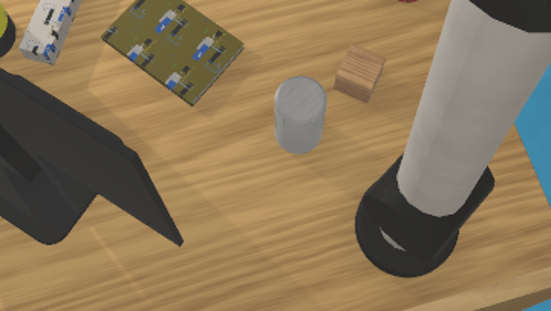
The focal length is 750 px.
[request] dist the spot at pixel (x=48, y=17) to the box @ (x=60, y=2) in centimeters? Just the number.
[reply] 2.9
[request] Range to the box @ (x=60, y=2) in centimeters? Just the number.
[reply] 106.8
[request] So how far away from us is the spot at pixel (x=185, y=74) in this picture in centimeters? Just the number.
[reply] 105.5
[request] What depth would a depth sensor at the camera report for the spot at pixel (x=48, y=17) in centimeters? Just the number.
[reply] 106.1
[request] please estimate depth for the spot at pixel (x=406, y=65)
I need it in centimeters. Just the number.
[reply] 107.6
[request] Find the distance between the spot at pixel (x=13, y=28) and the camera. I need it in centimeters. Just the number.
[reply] 107.8
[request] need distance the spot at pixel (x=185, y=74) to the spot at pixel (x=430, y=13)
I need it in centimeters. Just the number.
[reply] 37.6
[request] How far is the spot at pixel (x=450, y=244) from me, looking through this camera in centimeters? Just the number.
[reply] 96.0
